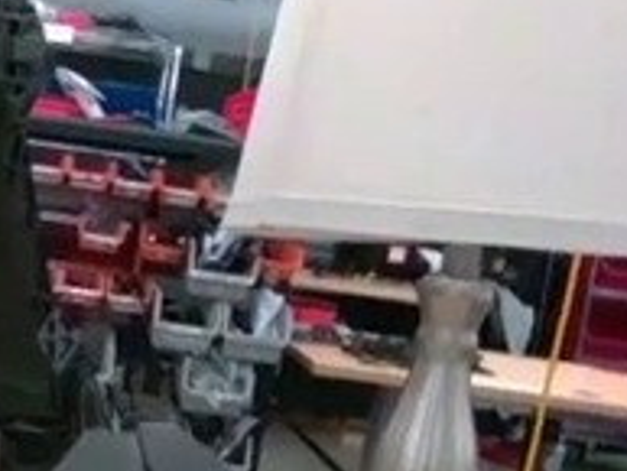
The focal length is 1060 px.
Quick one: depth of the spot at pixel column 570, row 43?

51.4 cm

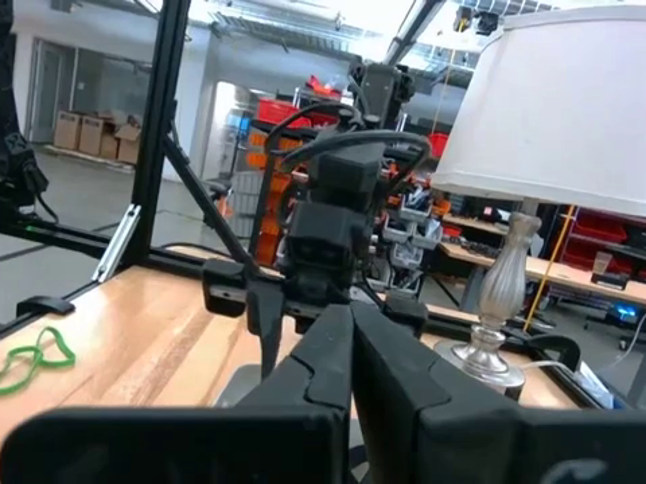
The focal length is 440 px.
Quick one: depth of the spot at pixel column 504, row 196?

52.6 cm

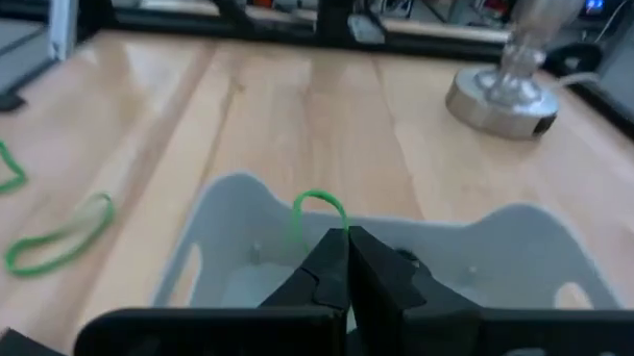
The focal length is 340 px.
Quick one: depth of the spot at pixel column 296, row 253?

22.2 cm

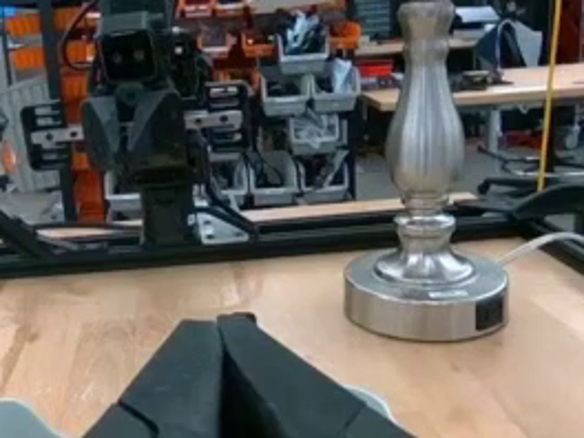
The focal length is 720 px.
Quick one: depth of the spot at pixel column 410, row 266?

59.5 cm

